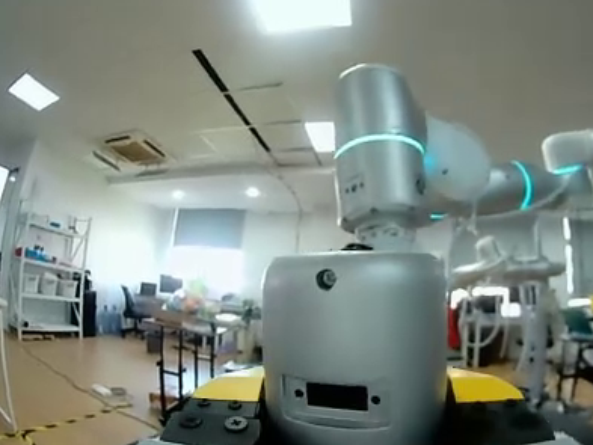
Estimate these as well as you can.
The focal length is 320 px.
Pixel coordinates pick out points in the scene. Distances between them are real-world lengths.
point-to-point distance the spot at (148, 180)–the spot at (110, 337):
2.53 meters
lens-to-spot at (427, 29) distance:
1.68 meters
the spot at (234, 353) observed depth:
4.16 meters
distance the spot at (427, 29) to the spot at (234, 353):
4.30 meters
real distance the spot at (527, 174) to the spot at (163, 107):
3.19 meters
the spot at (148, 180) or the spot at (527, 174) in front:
The spot at (527, 174)
